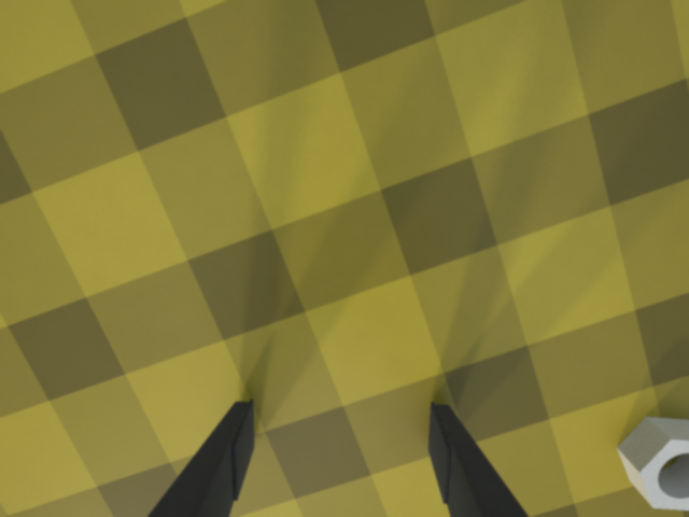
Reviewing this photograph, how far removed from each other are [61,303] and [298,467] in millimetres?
74

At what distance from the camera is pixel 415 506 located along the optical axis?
130mm

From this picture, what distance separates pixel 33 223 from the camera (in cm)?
11.3

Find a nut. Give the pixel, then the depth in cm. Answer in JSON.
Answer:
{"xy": [651, 455], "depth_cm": 11.6}

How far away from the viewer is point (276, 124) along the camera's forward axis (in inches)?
4.23

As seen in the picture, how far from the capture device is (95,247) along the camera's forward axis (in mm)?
114

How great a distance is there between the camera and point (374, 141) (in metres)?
0.11

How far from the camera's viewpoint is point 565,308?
4.61 inches

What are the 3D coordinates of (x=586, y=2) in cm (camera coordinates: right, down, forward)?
(5.2, -5.5, 10.1)

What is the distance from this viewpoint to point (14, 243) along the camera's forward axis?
0.11m

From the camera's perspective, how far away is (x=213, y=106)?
107 millimetres

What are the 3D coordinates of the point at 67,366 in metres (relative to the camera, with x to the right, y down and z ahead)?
(-0.071, 0.028, 0.121)
